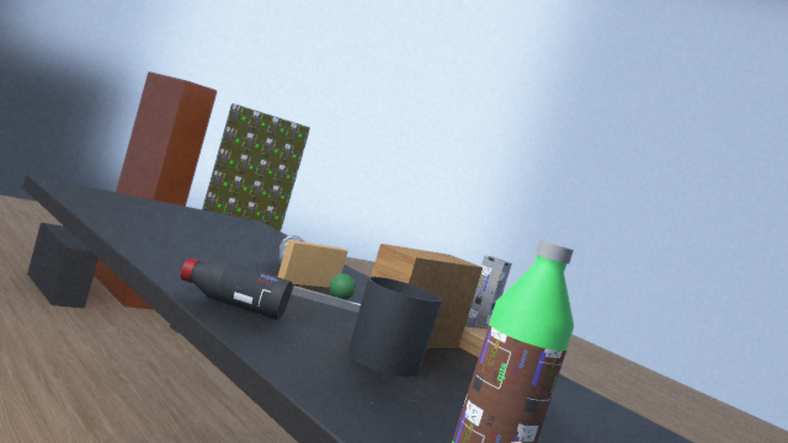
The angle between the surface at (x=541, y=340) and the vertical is 0 degrees.
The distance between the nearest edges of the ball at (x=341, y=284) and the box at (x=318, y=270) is 5 cm.
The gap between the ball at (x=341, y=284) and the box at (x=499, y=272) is 18 cm.
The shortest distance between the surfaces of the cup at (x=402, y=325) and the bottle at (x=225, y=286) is 10 cm.
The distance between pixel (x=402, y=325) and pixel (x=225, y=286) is 24 cm.
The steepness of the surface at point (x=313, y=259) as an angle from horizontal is 90 degrees.
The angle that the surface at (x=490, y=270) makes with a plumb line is 0 degrees.
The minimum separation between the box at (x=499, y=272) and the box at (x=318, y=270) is 23 cm.
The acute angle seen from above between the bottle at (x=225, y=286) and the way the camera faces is 85 degrees.
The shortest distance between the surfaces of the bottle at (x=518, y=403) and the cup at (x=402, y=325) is 18 cm.
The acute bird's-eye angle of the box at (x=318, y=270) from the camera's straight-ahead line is 42 degrees.
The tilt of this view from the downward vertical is 86 degrees.
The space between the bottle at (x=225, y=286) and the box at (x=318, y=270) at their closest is 20 cm.
